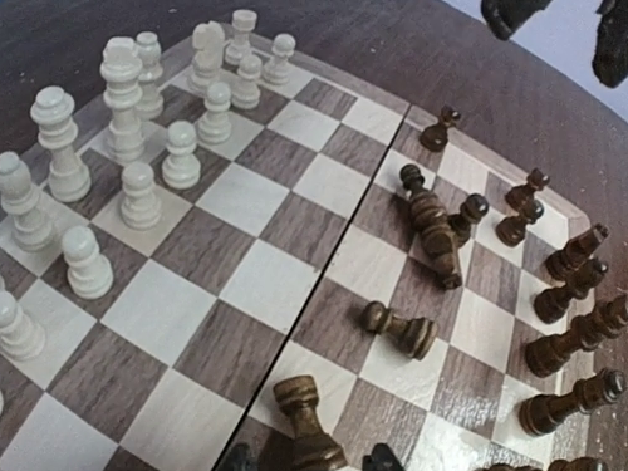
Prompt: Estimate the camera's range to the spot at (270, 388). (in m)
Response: 0.132 meters or so.

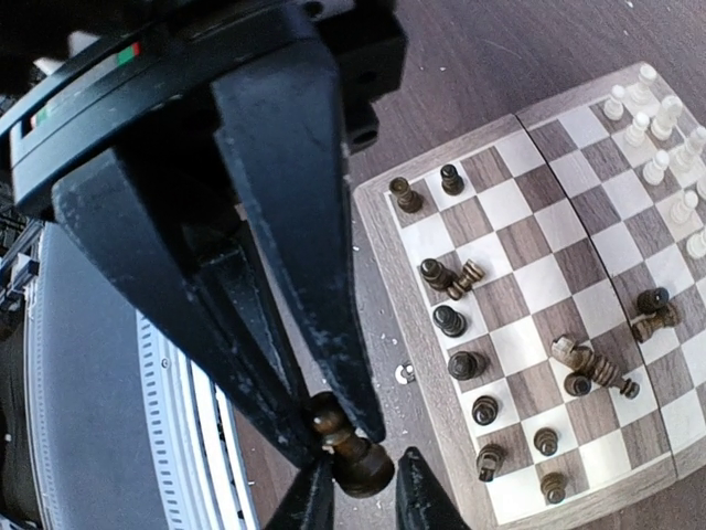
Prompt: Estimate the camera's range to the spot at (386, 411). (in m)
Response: 0.263 meters or so.

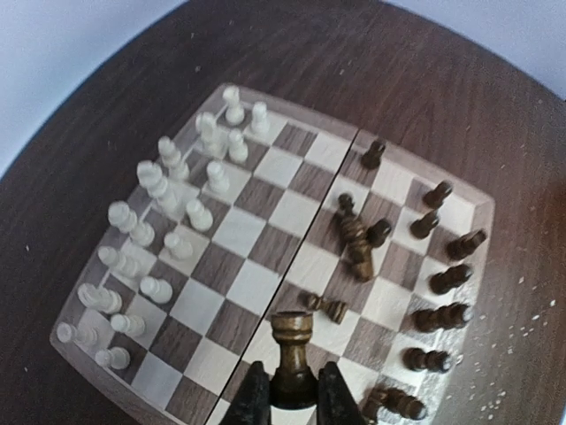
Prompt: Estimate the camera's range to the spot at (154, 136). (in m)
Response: 0.276 meters or so.

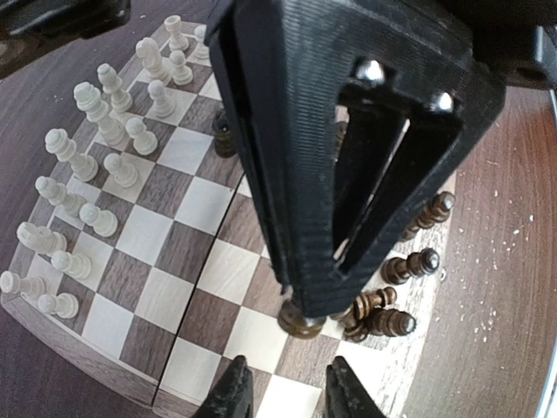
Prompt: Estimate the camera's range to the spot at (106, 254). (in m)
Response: 0.158 meters or so.

